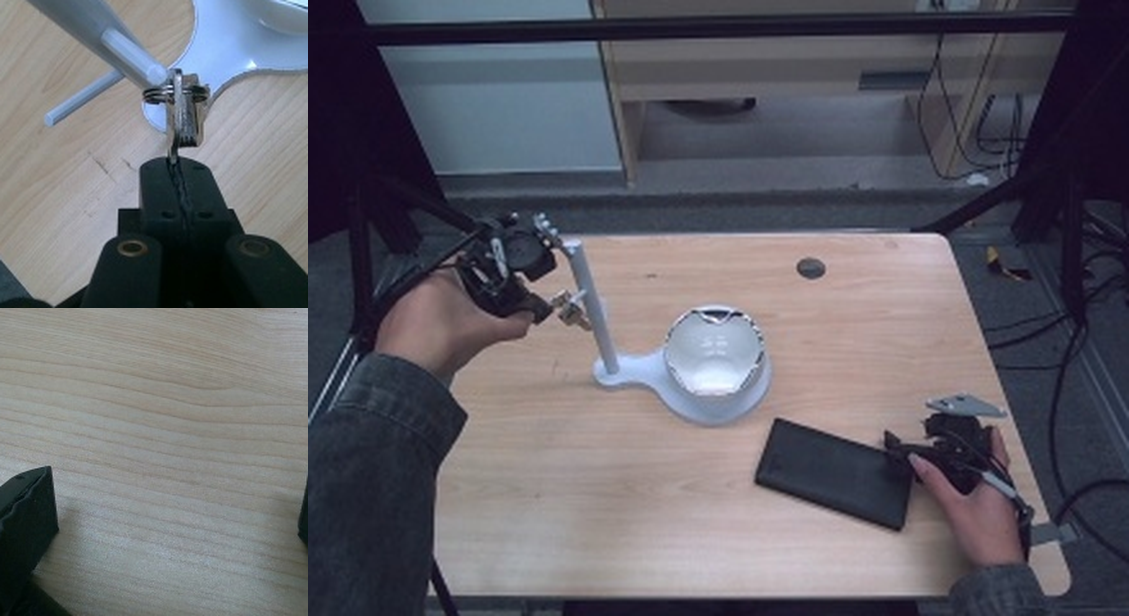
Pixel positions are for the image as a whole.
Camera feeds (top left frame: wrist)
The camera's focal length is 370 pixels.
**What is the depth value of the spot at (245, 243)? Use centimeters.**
7.4 centimeters

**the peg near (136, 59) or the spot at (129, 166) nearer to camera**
the peg near (136, 59)

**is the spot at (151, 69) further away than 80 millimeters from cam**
yep

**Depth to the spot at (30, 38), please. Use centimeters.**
38.3 centimeters

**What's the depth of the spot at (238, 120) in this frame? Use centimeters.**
33.2 centimeters

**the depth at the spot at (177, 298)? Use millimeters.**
80 millimeters

